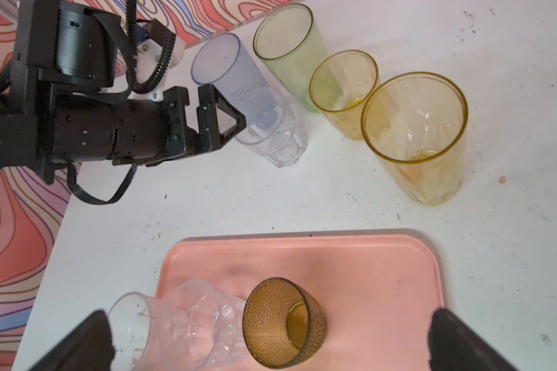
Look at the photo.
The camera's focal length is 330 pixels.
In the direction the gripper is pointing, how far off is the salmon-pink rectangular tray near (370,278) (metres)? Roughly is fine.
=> 0.20 metres.
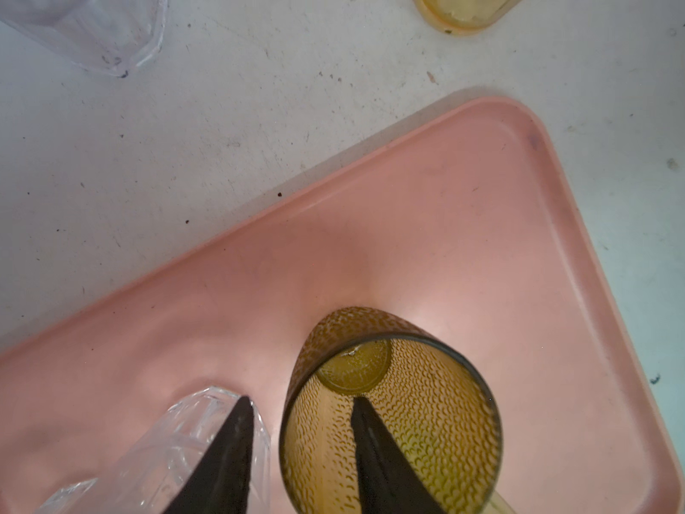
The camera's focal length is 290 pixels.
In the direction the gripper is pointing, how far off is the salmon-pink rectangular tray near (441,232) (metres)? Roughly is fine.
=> 0.09 metres.
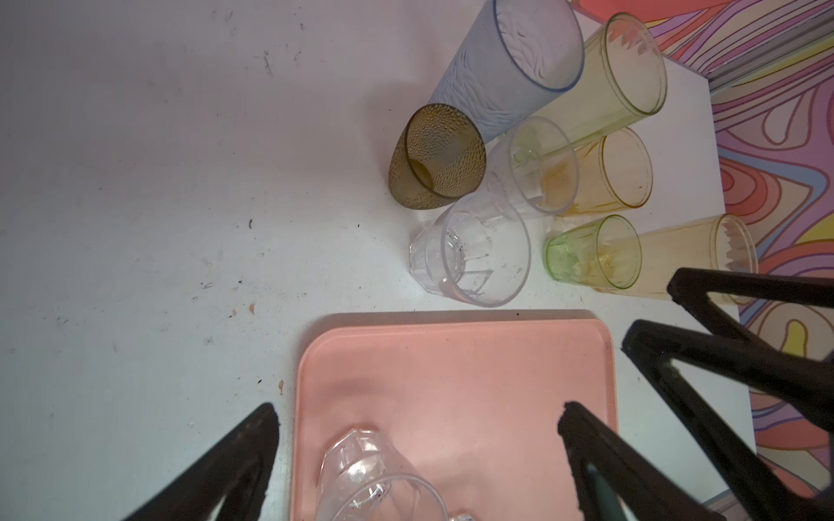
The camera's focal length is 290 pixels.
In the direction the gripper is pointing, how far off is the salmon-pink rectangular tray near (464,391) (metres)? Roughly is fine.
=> 0.15 metres.
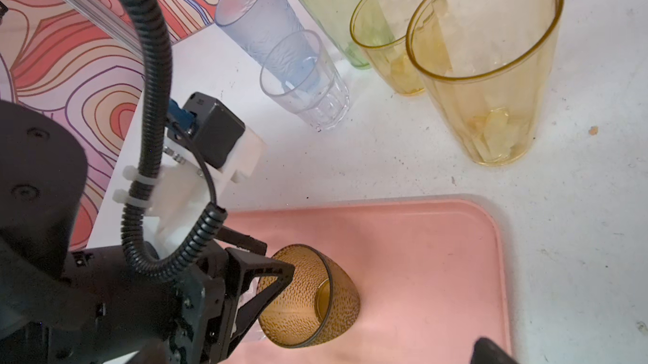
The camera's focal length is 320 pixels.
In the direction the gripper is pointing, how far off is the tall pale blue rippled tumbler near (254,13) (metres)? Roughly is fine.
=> 0.32 metres.
